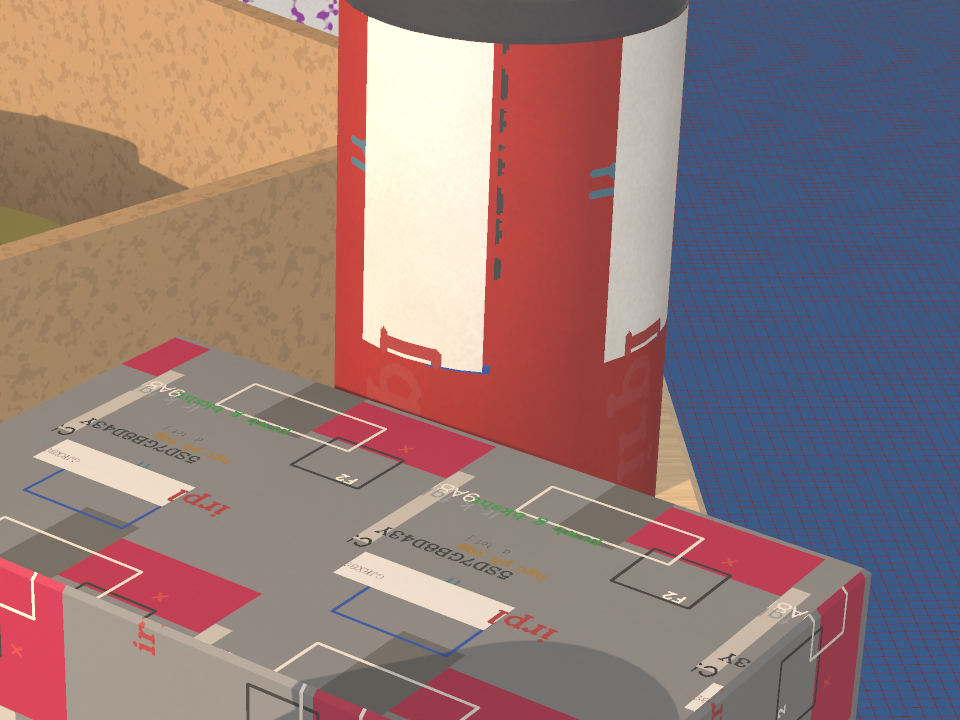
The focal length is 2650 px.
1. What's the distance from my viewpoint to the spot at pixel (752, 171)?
286.8 cm
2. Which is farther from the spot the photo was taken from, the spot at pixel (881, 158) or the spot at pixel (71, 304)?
The spot at pixel (881, 158)
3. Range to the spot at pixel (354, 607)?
33.8 cm
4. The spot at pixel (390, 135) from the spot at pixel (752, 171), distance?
250.1 cm
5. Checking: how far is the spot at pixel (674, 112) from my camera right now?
40.0 cm
